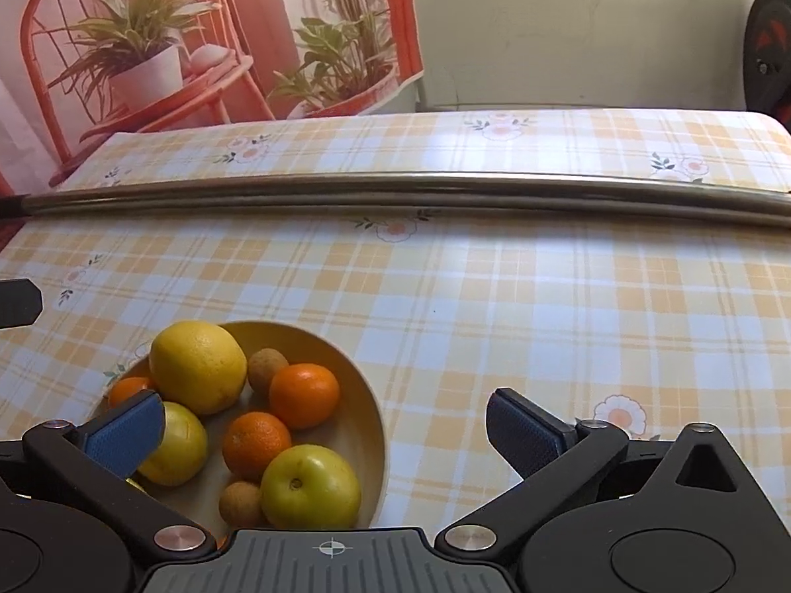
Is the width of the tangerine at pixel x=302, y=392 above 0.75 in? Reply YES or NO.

YES

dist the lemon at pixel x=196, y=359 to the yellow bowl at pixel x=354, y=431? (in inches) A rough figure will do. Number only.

4

